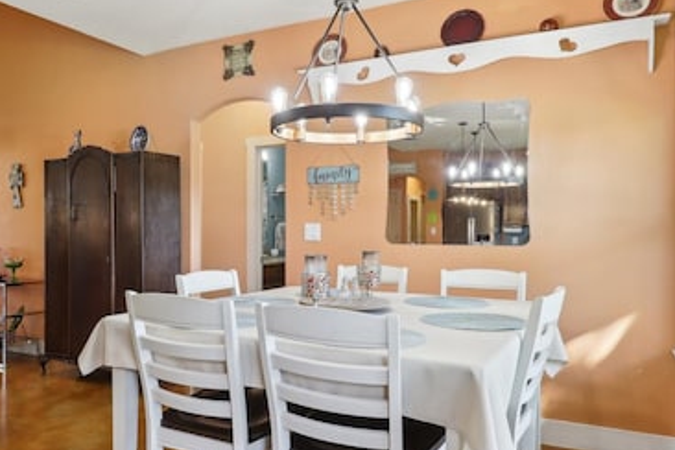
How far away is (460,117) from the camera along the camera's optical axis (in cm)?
350

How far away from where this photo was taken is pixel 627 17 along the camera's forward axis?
3.11 metres

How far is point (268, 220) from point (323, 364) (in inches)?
180

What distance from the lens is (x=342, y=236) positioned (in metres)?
3.83

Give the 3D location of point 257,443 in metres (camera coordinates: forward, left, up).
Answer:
(1.80, 0.25, -0.67)

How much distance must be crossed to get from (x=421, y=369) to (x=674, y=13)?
8.08ft

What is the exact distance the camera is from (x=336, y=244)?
12.6 ft

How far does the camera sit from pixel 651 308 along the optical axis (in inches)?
121

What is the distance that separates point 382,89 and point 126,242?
2149 millimetres

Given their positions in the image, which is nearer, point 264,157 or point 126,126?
point 126,126

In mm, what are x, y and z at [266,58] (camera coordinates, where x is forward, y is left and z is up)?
(4088, 509, 1172)

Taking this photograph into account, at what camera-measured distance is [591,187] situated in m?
3.20

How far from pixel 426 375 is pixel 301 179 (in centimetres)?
252

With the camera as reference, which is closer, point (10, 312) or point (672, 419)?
point (672, 419)

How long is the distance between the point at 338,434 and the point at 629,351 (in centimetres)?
216

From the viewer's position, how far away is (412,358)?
161cm

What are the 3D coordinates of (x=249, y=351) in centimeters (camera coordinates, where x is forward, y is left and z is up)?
(177, 27, -38)

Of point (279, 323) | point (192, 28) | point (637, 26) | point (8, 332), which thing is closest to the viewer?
point (279, 323)

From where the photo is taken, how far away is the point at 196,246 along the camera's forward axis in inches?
178

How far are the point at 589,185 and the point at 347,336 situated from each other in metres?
2.22

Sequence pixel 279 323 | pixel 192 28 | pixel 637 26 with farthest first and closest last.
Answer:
pixel 192 28
pixel 637 26
pixel 279 323

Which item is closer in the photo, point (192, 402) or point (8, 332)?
point (192, 402)

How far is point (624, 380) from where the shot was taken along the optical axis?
314 cm
